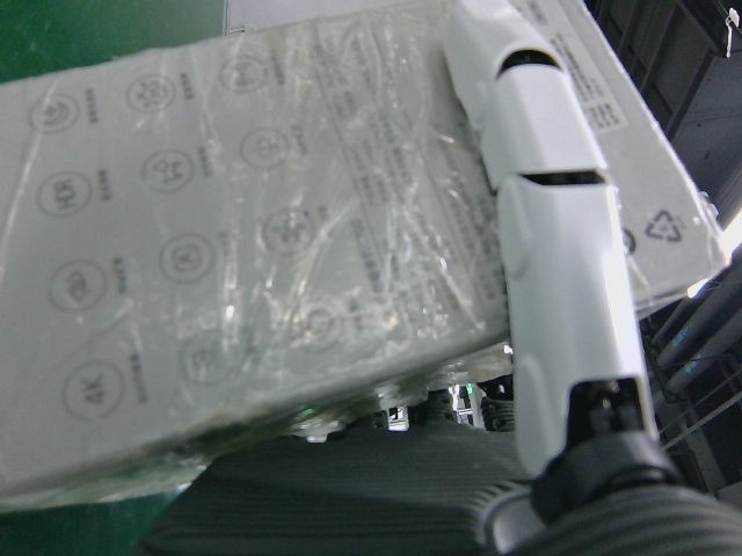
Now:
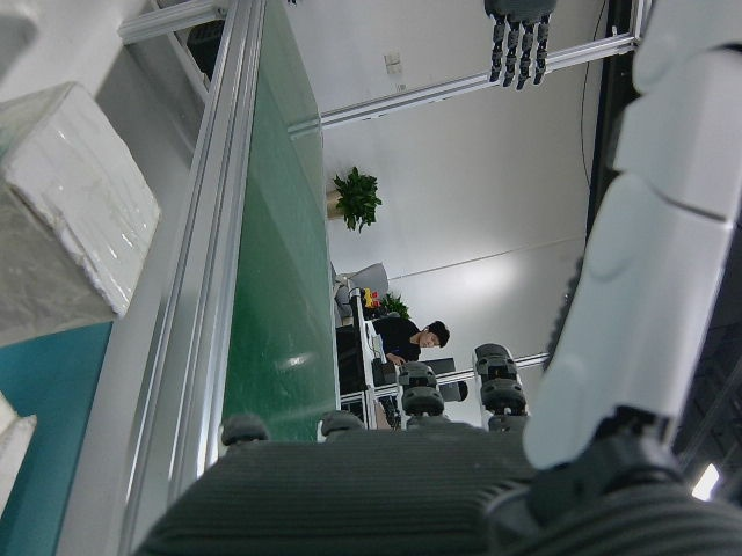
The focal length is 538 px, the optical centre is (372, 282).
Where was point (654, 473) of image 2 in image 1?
on the gripper
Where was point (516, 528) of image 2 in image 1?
on the gripper
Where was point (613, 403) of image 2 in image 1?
moved
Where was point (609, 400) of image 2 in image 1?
moved
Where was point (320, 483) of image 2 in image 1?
on the gripper
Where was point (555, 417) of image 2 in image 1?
moved
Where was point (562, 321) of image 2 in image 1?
on the gripper
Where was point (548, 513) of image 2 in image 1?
on the gripper
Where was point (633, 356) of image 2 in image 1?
moved
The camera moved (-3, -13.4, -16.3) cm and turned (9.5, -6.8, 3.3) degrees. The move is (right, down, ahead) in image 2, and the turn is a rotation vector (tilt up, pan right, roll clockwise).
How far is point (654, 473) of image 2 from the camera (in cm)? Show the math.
In image 1: it moves with the camera, so can't triangulate
Depth: about 9.2 cm
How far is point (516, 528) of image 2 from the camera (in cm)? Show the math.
In image 1: it moves with the camera, so can't triangulate
Depth: about 9.4 cm
